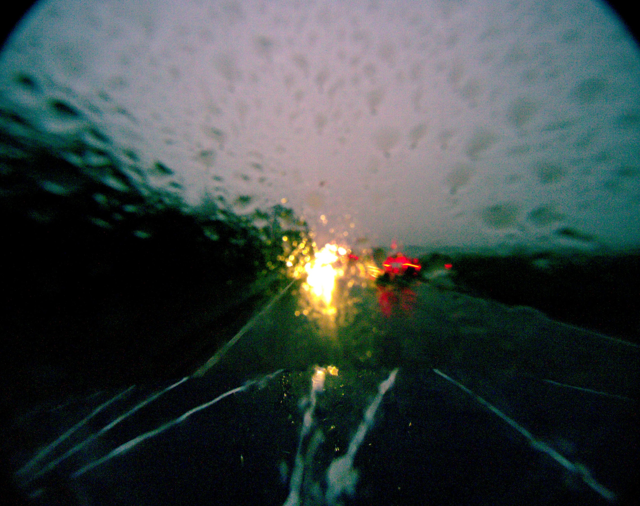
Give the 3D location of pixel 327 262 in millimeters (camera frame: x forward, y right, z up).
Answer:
(30797, 799, -898)

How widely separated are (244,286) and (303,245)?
46.1 meters

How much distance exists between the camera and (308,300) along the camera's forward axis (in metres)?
8.14

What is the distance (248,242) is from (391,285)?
16.7m

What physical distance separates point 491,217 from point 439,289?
10.0m

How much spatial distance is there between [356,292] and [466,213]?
7616 mm

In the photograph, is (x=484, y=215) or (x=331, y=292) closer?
(x=484, y=215)

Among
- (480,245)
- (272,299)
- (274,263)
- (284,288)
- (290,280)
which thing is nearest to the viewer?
(480,245)

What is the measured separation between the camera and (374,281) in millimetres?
13391

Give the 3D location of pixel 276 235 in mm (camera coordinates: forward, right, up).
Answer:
(56779, -11282, 5176)

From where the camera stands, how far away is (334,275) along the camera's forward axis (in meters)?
17.0

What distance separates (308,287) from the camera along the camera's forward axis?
11.3 metres

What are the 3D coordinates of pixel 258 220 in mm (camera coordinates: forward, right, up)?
(39848, -11158, 6176)

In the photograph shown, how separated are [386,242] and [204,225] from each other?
53.3ft

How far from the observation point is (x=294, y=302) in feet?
25.8

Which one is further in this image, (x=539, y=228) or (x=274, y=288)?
(x=274, y=288)

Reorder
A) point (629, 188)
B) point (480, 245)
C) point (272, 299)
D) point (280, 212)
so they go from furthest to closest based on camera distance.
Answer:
1. point (280, 212)
2. point (272, 299)
3. point (480, 245)
4. point (629, 188)

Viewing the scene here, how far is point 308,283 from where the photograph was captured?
1305 cm

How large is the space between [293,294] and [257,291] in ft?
9.74

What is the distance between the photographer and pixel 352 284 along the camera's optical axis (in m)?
11.9

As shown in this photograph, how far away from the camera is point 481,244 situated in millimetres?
2312

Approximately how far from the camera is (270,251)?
132 ft

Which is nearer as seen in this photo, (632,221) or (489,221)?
(632,221)
